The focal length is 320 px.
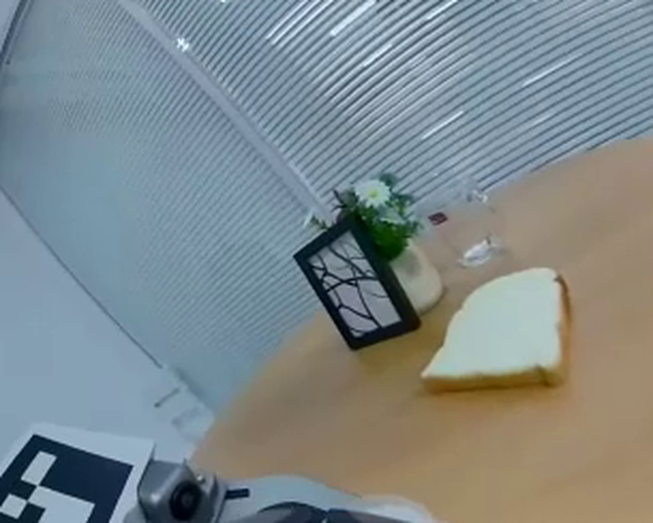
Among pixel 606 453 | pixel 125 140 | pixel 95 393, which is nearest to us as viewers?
pixel 606 453

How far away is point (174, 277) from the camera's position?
1.182m

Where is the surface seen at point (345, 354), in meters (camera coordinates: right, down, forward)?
(0.027, 0.129, 0.439)

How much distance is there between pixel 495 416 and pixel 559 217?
322mm

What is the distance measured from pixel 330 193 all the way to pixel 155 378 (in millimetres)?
1174

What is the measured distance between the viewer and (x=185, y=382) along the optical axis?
1.383 metres

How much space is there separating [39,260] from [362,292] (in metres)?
1.665

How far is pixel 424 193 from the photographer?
2.838 feet

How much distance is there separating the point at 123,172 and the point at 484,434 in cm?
130.8

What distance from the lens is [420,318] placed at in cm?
38.9

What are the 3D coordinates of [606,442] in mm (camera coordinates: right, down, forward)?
(149, 83, 118)

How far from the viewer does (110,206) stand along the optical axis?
115.5 centimetres

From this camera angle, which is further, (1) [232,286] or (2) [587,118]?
(1) [232,286]

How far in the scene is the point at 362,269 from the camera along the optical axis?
390 mm

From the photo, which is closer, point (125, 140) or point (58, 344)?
point (125, 140)

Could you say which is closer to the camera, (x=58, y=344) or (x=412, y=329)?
(x=412, y=329)

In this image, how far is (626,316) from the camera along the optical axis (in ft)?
0.591

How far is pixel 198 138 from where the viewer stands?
3.207 ft

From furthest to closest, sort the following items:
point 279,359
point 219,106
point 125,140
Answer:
point 125,140 > point 219,106 > point 279,359

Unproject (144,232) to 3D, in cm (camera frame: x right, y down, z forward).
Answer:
(-67.4, -13.4, 115.1)

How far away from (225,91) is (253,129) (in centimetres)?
14.4

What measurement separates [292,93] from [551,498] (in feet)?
3.180

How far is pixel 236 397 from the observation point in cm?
60.0
